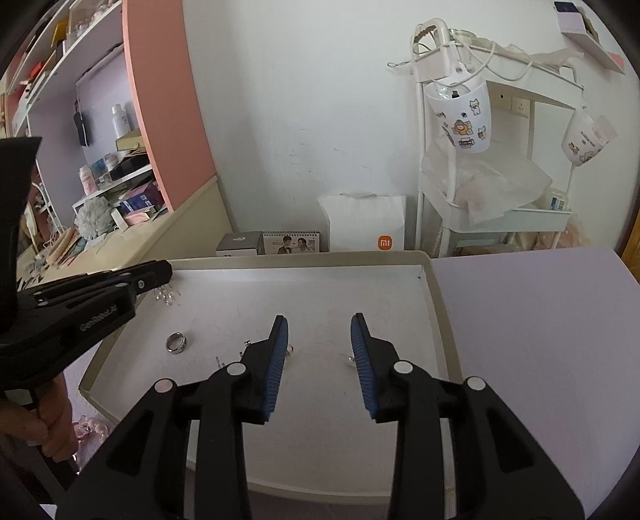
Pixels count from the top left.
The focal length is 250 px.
Distance, pixel (287,377) to pixel (376,266)?
A. 0.12 meters B. 0.07 meters
A
depth from camera for pixel (353,141)
A. 0.36 meters B. 0.60 meters
B
What's the depth to pixel (376,266)?
A. 0.22 meters B. 0.06 meters C. 0.09 meters D. 0.14 meters
A
